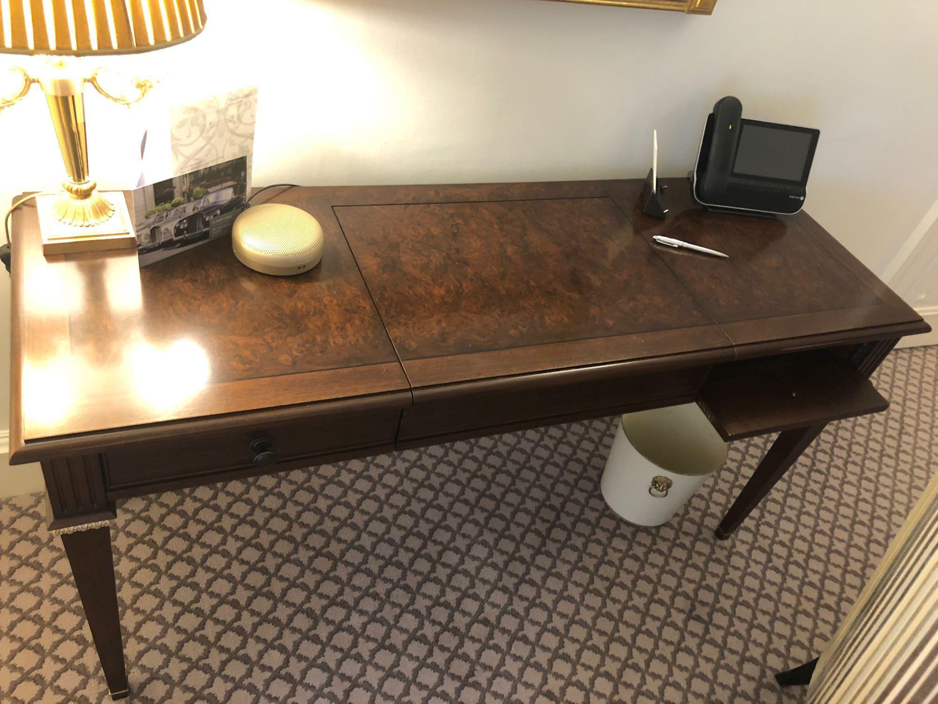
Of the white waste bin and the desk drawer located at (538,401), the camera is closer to the desk drawer.
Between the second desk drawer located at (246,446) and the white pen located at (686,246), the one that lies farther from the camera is the white pen.
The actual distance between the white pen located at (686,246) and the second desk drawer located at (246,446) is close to 88 cm.
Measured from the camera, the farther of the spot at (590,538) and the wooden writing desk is the spot at (590,538).
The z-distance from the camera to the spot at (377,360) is 139 cm.
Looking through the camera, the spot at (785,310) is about 170 cm away.
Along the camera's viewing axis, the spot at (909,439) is 253 cm out.
